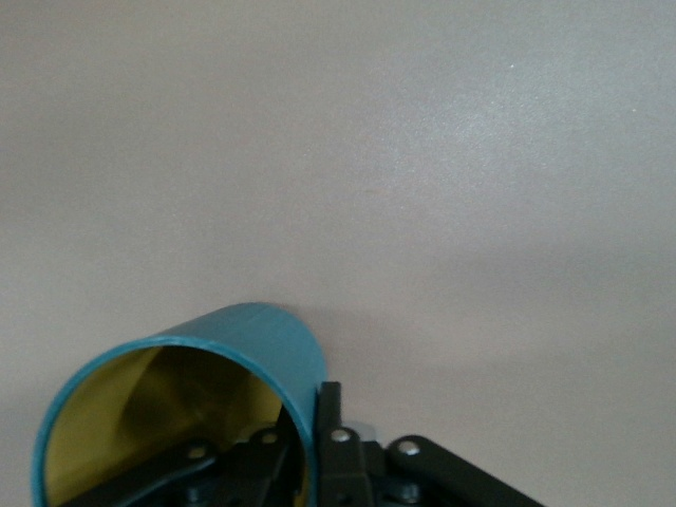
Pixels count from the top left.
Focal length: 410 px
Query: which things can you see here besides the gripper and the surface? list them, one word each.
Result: cup
Query: In this photo, does the surface at <522, 323> lie less than 8.9 centimetres from the point the shot was taken from? Yes or no?
Result: no
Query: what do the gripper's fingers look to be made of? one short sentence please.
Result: they look like black plastic or metal with metal screws.
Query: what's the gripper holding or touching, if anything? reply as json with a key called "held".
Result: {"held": "cup"}
Query: Please tell me the depth of the cup at <227, 354> as seen from the camera. A rough figure will do. Spell it out.
Result: twelve centimetres
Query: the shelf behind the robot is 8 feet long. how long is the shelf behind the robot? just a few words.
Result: 8 feet long
